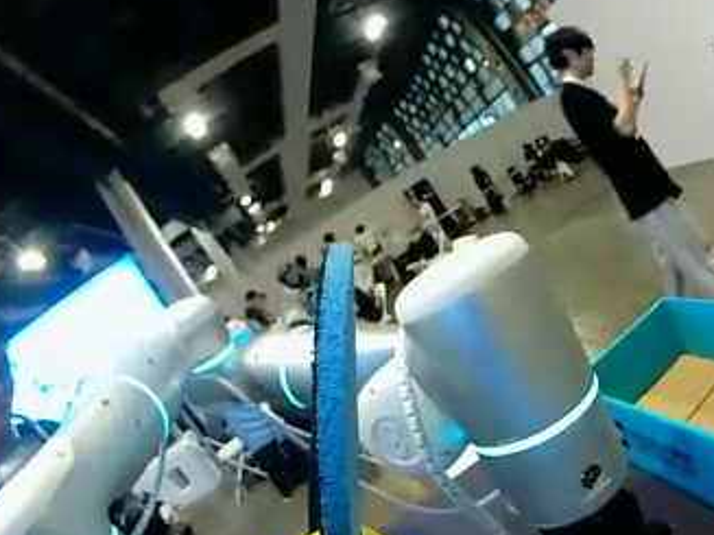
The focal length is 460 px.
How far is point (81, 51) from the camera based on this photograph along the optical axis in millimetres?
4341

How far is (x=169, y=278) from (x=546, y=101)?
266.05 inches

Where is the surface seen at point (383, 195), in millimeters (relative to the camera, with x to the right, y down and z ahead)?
(420, -1173, 7377)

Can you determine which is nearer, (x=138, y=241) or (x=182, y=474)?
(x=182, y=474)

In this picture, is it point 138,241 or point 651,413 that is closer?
point 651,413

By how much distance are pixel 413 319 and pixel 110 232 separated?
7.067m

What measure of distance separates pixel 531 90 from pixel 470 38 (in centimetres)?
132.5

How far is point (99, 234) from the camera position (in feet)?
20.236

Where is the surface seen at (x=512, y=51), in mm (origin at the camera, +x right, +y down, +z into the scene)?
(2429, -3578, 6542)

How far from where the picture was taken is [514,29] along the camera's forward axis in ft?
20.150

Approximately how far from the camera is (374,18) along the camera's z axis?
248.00 inches

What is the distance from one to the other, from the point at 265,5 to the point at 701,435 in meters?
6.337

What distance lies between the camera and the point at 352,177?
7453 millimetres

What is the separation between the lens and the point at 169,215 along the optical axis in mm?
6861

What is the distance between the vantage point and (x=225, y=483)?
4275 mm

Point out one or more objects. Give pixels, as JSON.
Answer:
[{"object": "insole", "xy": [337, 415]}]

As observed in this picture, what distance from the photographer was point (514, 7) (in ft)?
19.011

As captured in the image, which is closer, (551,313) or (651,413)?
(551,313)
